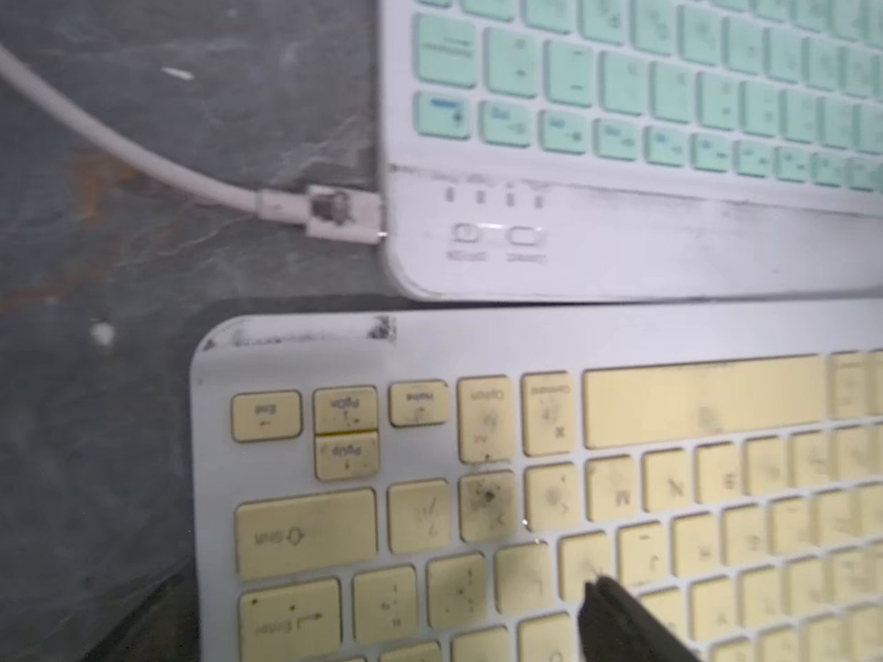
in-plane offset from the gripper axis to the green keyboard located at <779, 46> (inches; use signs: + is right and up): 4.7, 3.8
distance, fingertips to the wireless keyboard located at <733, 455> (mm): 105
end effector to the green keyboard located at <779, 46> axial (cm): 10.2
